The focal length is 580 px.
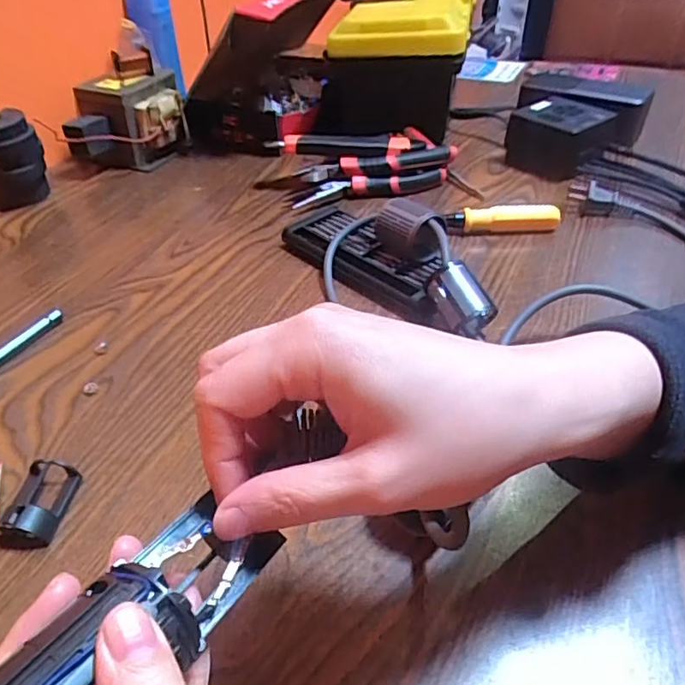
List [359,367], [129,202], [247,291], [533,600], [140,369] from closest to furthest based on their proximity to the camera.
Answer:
[359,367]
[533,600]
[140,369]
[247,291]
[129,202]

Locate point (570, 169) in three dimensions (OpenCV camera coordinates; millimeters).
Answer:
(220, -166, 586)

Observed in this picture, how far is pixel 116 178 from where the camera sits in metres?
0.600

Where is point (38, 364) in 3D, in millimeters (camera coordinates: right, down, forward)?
(-209, 15, 386)

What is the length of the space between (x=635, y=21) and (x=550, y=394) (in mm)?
1176

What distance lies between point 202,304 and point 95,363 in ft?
0.301

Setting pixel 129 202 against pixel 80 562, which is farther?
pixel 129 202

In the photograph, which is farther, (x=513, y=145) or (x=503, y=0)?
(x=503, y=0)

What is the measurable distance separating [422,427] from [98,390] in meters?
0.273

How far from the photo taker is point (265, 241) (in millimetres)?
513

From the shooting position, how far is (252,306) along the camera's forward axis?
1.437 ft

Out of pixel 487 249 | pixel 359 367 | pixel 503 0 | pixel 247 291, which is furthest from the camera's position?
pixel 503 0

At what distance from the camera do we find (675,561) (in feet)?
0.920

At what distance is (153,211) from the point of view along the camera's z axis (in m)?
0.557

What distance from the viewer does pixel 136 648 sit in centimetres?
12.7

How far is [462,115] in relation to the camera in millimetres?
671

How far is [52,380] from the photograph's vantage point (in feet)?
1.228

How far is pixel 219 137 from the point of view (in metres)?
0.649

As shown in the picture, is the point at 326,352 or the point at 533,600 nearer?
the point at 326,352

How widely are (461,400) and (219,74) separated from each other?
56.6cm

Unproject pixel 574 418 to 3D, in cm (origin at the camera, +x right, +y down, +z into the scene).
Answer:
(7.1, 2.4, 18.2)

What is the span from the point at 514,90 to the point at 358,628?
71.4 centimetres

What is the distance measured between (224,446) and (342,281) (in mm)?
296
